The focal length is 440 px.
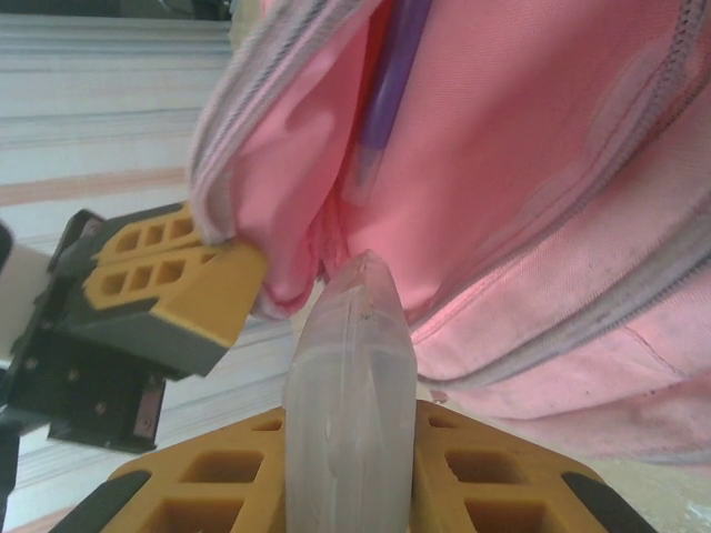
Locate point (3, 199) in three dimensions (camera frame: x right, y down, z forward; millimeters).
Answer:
(-528, -98, 642)

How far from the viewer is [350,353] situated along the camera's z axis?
63 millimetres

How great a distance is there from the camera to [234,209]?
14.0 centimetres

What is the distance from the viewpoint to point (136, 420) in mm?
170

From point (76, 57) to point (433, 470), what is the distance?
848 millimetres

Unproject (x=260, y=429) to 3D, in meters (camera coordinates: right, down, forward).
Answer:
(-0.018, 0.030, 0.078)

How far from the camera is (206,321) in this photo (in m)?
0.137

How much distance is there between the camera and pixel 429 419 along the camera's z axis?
0.270 feet

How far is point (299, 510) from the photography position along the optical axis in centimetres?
6.2

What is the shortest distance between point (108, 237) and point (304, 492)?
0.151 metres

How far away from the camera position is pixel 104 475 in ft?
2.131

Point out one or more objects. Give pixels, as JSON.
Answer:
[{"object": "purple pen", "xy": [383, 100]}, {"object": "clear packet", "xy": [350, 333]}]

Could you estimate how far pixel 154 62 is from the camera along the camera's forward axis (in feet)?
2.391

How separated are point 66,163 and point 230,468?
2.521 feet

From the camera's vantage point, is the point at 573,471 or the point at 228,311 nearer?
the point at 573,471

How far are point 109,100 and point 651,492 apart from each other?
0.829 m

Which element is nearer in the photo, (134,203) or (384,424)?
(384,424)

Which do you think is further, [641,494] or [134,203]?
[134,203]
